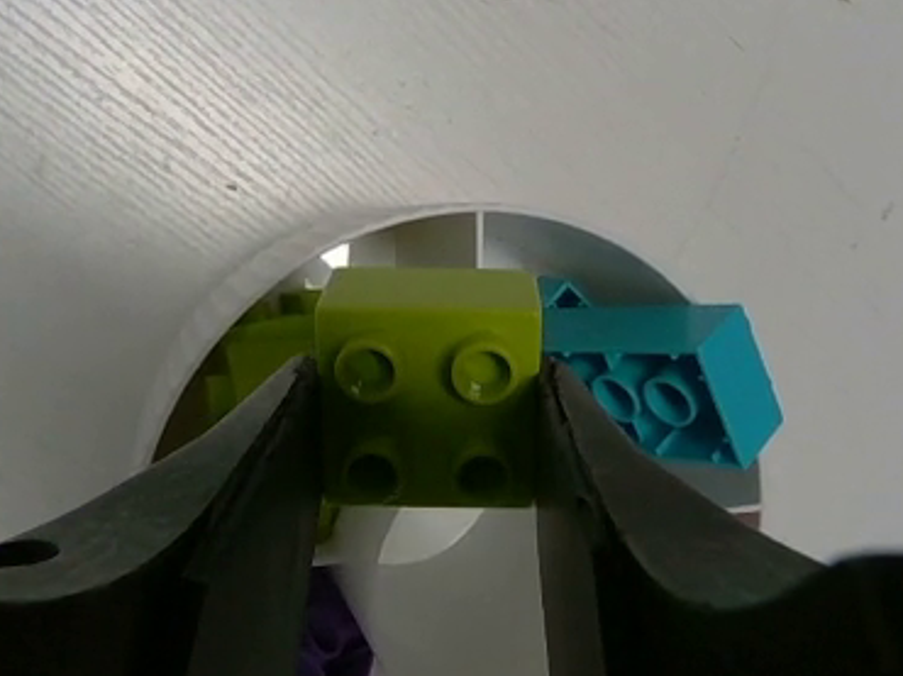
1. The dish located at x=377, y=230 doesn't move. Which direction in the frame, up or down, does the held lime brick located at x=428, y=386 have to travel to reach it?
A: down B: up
B
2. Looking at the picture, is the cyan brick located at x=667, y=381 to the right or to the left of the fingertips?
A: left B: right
B
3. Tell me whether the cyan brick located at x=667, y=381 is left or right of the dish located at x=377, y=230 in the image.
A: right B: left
A
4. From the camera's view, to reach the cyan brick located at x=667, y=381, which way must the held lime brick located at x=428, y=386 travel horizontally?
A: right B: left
A
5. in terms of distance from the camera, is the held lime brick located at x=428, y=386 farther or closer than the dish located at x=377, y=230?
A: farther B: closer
B
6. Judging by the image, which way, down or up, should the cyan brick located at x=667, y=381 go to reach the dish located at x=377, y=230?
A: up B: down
A
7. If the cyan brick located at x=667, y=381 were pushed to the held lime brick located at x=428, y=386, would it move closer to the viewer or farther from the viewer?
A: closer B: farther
A
